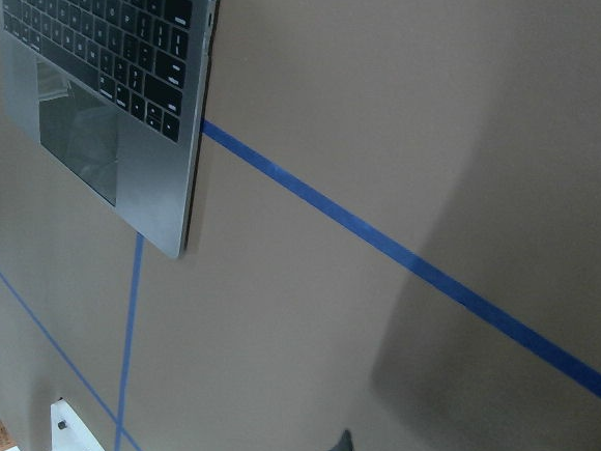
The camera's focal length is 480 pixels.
> Under 200 mm from the camera, the surface at (90, 100)? (Y/N)
N
> How far away does the surface at (226, 209) sit from the point where this was shot in millimetres?
329
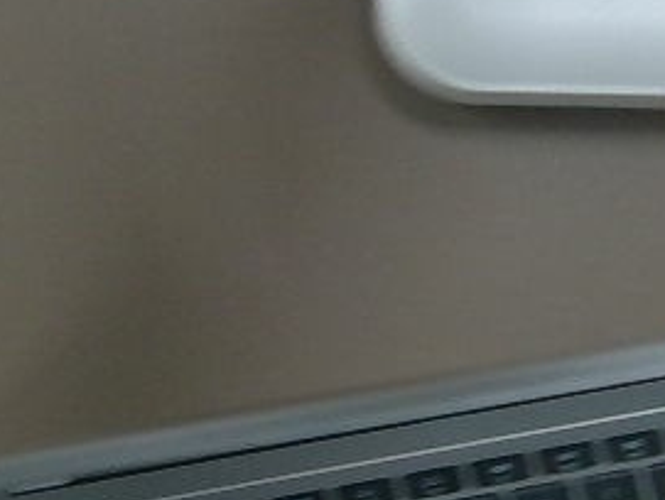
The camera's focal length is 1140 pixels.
> Under 140 mm from the camera, the surface at (592, 138)? (Y/N)
N
> How far away does the surface at (310, 62) sit from the point where this was shot in millimetres?
329
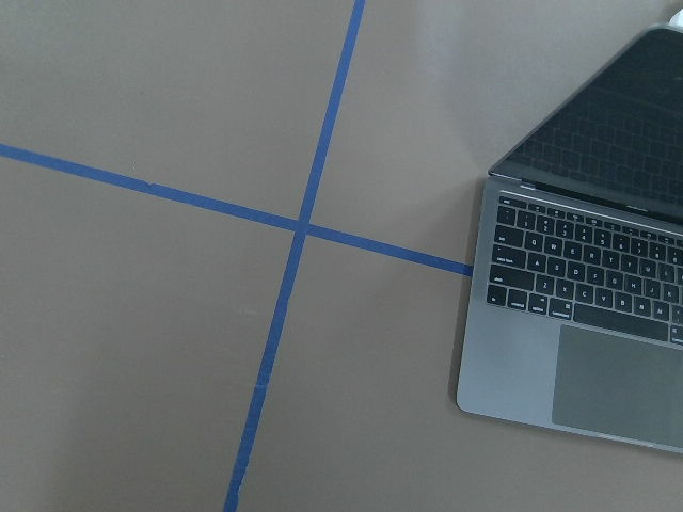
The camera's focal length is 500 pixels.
> Under 190 mm from the camera, the surface at (253, 442)? (Y/N)
N
> How far away does the surface at (319, 176) sit from the point where this was shot in millimetres?
445
